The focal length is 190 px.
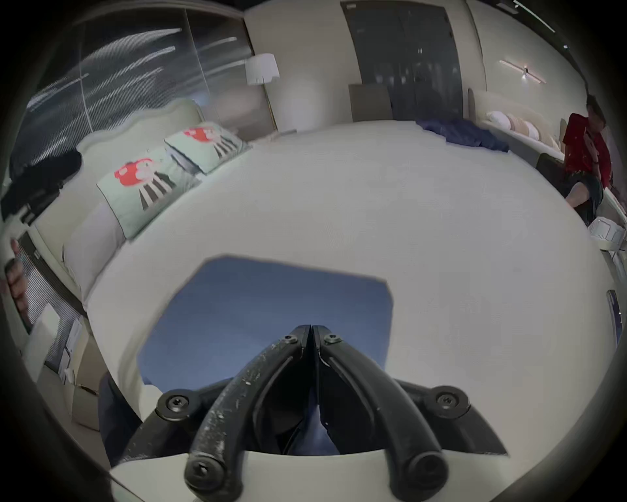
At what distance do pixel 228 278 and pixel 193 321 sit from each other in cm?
7.3

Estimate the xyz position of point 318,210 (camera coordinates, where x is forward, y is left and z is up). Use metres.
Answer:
(0.293, -0.008, 0.065)

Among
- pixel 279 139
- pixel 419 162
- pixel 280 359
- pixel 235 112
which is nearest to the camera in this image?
pixel 280 359

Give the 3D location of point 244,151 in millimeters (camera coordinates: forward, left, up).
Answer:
(1001, 431, 620)

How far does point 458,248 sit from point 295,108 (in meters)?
2.85

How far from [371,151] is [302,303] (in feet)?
1.58

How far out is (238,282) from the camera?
219 millimetres

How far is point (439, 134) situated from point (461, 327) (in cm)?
80.1

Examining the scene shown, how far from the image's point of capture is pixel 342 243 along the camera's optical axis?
22.6cm

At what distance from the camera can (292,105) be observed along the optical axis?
6.893 ft

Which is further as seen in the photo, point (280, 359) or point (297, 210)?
point (297, 210)

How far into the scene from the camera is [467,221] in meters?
0.20

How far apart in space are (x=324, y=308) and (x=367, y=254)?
8.0cm

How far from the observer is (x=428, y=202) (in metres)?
0.25

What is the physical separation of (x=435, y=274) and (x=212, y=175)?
3.030 feet

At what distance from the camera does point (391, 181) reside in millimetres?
318

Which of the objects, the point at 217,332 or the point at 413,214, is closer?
the point at 217,332

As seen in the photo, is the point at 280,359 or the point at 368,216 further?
the point at 368,216

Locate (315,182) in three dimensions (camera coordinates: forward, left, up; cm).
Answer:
(37.5, -0.5, 14.5)

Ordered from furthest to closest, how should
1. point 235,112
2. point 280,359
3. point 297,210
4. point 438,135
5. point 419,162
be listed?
point 235,112, point 438,135, point 419,162, point 297,210, point 280,359

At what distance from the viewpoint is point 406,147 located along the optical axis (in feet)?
1.51

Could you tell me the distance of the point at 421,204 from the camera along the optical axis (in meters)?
0.25

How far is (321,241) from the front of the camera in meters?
0.24
